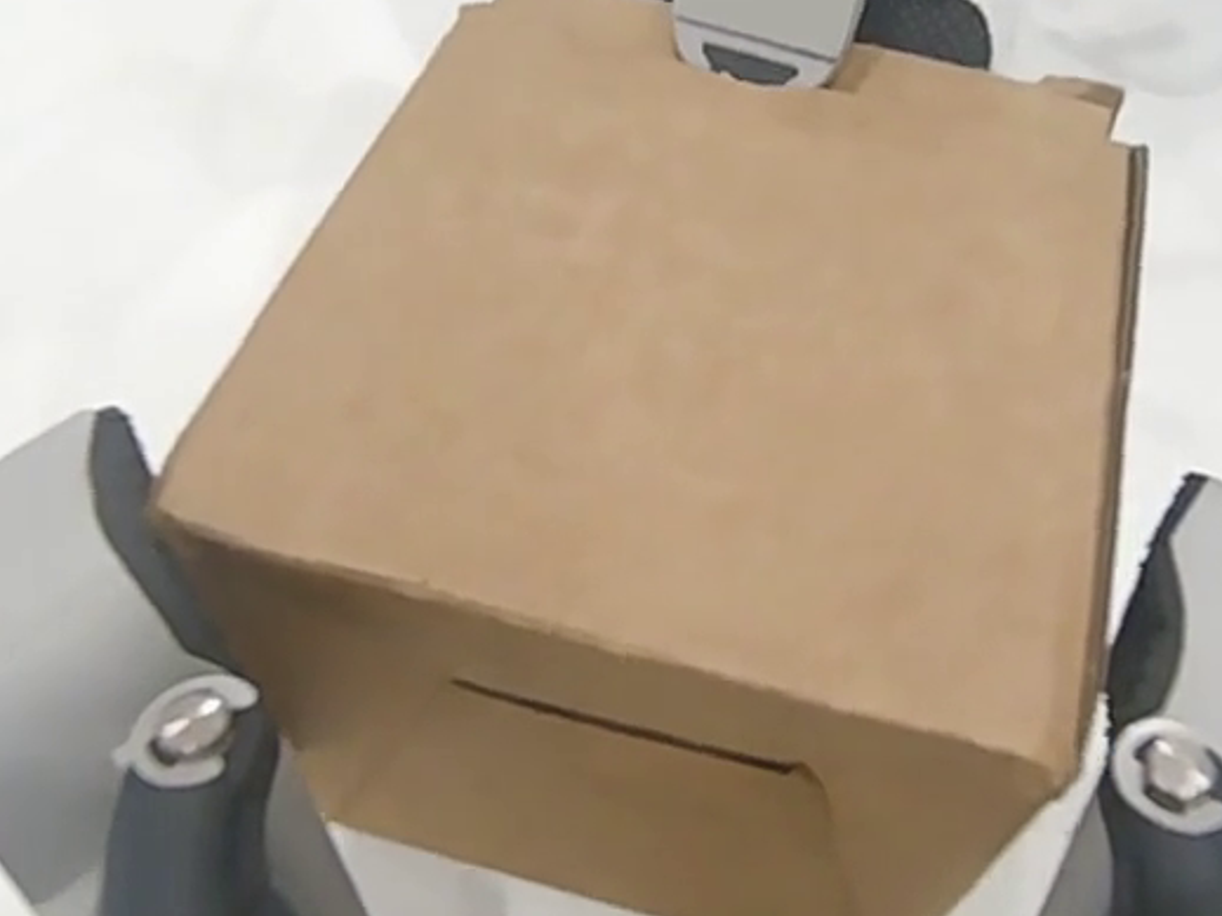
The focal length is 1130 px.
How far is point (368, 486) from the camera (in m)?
0.095
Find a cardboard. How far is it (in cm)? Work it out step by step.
Position in the image: (646, 493)
Edge pixels: (236, 356), (1108, 558)
Apparent span = √((1108 − 236)² + (558 − 356)²) = 895 px
Actual span ≈ 7.9 cm
Distance = focal length × actual span / apparent span = 1130 × 7.9 / 895 = 10.0 cm
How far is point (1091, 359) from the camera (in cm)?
10.7
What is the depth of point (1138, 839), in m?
0.081
